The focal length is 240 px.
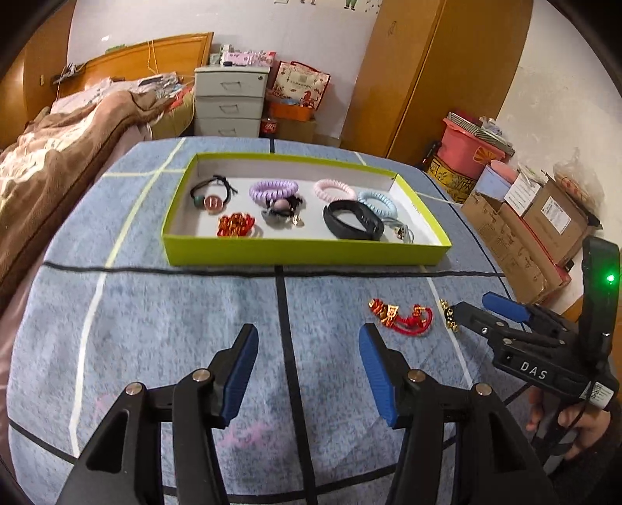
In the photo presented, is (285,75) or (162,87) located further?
(285,75)

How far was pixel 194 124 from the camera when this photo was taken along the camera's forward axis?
103.7 centimetres

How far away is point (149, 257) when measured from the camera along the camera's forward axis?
0.17 metres

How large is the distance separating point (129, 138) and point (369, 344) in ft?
2.61

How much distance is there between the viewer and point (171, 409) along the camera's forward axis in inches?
2.43

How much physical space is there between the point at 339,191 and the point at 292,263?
0.14 m

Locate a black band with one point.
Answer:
(352,225)

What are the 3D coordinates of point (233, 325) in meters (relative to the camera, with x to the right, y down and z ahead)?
(-0.051, 0.040, 0.155)

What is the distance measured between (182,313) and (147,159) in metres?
0.27

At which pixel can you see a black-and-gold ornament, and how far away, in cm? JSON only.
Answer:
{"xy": [446, 312], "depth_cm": 19.9}

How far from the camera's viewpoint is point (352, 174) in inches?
11.85

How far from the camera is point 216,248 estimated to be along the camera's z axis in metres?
0.17

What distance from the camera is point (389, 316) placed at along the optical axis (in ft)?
0.59

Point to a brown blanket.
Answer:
(51, 155)

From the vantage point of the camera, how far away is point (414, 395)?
6.8 centimetres

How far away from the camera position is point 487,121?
2.417ft

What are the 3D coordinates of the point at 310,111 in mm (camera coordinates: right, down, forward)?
(22, -1014, 1315)

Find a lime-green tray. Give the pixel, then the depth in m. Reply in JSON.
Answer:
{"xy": [303, 253], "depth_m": 0.186}

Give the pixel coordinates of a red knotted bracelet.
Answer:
[404, 317]

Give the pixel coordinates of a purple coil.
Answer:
(274, 189)

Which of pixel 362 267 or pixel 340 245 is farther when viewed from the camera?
pixel 362 267

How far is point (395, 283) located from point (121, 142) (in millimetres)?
750

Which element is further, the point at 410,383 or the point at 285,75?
the point at 285,75
